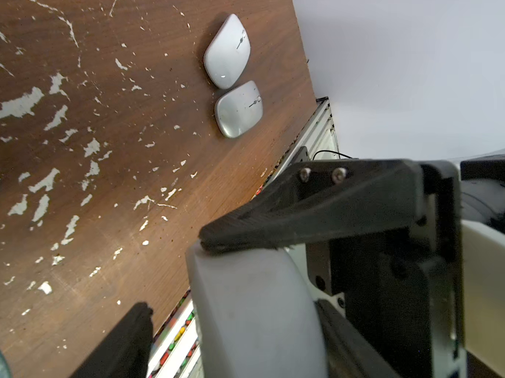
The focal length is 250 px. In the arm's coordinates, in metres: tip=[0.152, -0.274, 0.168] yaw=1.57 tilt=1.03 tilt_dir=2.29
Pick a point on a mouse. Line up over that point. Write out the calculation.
Mouse: pixel (239, 106)
Going straight down, the gripper lands at: (71, 261)
Error right in the image ≈ 0.185 m
Error up in the image ≈ 0.167 m
Image right, in the arm's axes = (cos(yaw), sin(yaw)) = (cos(1.57), sin(1.57)) = (0.001, 1.000)
Image up, in the arm's axes = (-sin(yaw), cos(yaw)) = (-1.000, 0.001)
Move = error right × image right + error up × image up = 0.185 × (0.001, 1.000) + 0.167 × (-1.000, 0.001) = (-0.167, 0.185) m
New position = tip + move = (0.152, -0.274) + (-0.167, 0.185) = (-0.015, -0.089) m
Length of the move = √((-0.167)² + 0.185²) = 0.249 m
Lined up before moving (within 0.02 m)? 0.249 ≥ 0.02, so no
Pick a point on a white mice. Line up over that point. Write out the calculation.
White mice: pixel (227, 54)
Going straight down, the gripper lands at: (71, 261)
Error right in the image ≈ 0.156 m
Error up in the image ≈ 0.223 m
Image right, in the arm's axes = (cos(yaw), sin(yaw)) = (cos(1.57), sin(1.57)) = (0.001, 1.000)
Image up, in the arm's axes = (-sin(yaw), cos(yaw)) = (-1.000, 0.001)
Move = error right × image right + error up × image up = 0.156 × (0.001, 1.000) + 0.223 × (-1.000, 0.001) = (-0.223, 0.156) m
New position = tip + move = (0.152, -0.274) + (-0.223, 0.156) = (-0.071, -0.118) m
Length of the move = √((-0.223)² + 0.156²) = 0.272 m
Lined up before moving (within 0.02 m)? 0.272 ≥ 0.02, so no
